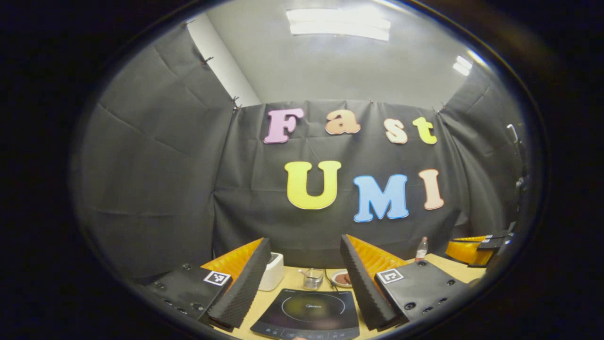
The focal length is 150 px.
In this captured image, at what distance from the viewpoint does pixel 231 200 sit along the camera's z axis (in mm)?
939

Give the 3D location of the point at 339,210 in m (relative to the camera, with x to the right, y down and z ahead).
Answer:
(0.232, 0.267, 0.876)

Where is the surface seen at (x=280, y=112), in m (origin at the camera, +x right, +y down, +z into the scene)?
(-0.190, -0.584, 1.199)

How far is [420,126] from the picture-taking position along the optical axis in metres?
0.955

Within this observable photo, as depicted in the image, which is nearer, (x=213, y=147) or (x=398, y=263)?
(x=398, y=263)

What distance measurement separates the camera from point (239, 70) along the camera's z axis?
1.844m

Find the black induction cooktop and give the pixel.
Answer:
(306, 311)

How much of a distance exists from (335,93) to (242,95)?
1.644 metres

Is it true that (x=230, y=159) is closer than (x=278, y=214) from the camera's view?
No

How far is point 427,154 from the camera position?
0.874 metres

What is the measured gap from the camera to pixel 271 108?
1.239m

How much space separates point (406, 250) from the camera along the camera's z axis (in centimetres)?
68.2

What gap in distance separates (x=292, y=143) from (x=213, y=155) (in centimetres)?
60.0

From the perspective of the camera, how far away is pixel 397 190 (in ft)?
2.782

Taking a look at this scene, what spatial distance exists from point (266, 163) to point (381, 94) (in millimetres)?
2523

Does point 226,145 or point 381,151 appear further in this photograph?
point 226,145

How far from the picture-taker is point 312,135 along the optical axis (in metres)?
1.073

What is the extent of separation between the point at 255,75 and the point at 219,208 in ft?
8.277
